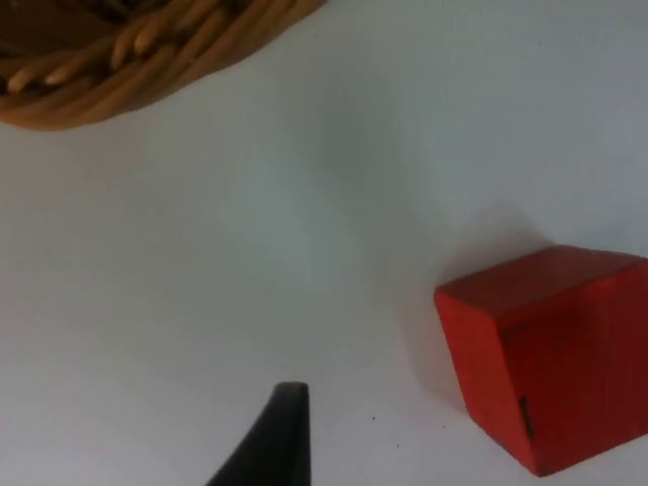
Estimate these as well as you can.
Prompt: Tell me how far into the scene the spot at (193, 45) sits, measured from the camera. Give it in millimetres. No need to be exact. Leave out the unit.
Response: 130

Prompt: how far away is the spot at (534, 119) from the spot at (268, 322)
Give it in millimetres. No need to be exact. Leave out the unit.
Response: 113

Prompt: the camera and the spot at (186, 264) more than 98 millimetres apart?
Response: Yes.

Prompt: Tell me how far into the scene the spot at (517, 146) sits, measured from the camera. Give it in millimetres. No need to be exact. Leave out the unit.
Response: 214

Prompt: need distance the spot at (193, 45) to the spot at (517, 146)
Give it in millimetres. No need to be exact. Leave out the unit.
Response: 125

Prompt: distance camera the spot at (534, 119)
Give it in millimetres. No need to be exact. Leave out the unit.
Response: 214

Prompt: Determine the distance from the spot at (488, 449) to the spot at (471, 27). Give it in millimetres. No need to be exact. Leave out the unit.
Response: 145

